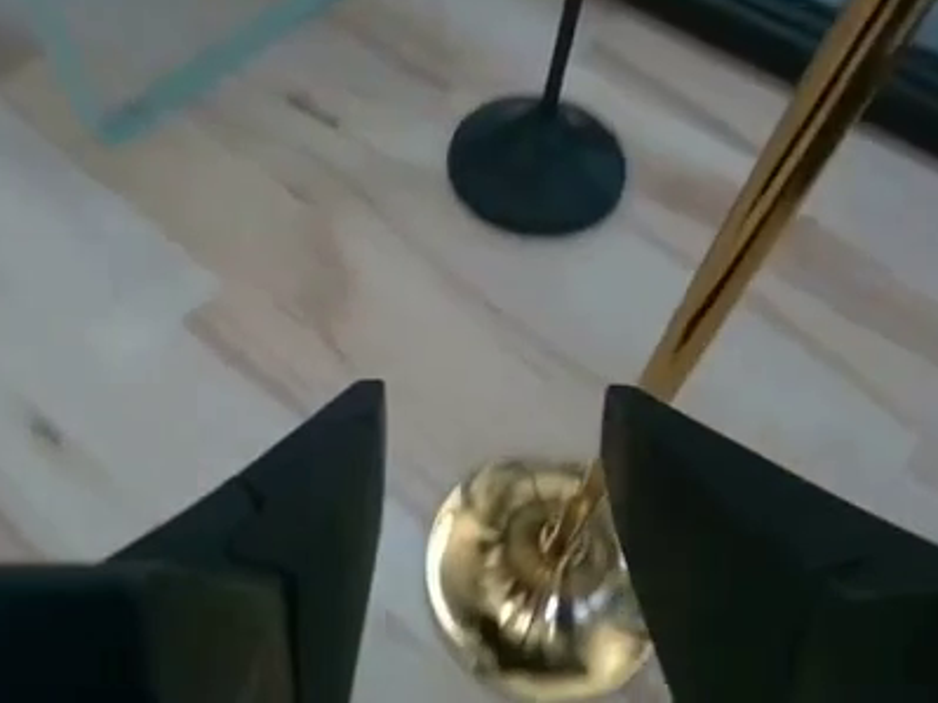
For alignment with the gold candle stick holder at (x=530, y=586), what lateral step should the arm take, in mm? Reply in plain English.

For the gold candle stick holder at (x=530, y=586): 18 mm right.

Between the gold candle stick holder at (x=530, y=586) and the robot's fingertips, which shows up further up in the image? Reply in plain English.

In the image, the robot's fingertips appear further up.

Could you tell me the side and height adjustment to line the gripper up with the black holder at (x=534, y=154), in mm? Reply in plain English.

Go 31 mm right and 0 mm up.

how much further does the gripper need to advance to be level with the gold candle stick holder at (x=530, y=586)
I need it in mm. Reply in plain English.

67 mm in the pointing direction.

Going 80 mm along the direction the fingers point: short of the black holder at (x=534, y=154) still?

Yep.

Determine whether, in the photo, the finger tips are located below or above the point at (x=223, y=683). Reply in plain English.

The finger tips appear above the point at (x=223, y=683) in the photo.

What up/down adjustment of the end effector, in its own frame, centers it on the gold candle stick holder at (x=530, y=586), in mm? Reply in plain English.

The gripper's vertical error to the gold candle stick holder at (x=530, y=586), expressed in its own frame, is 92 mm down.

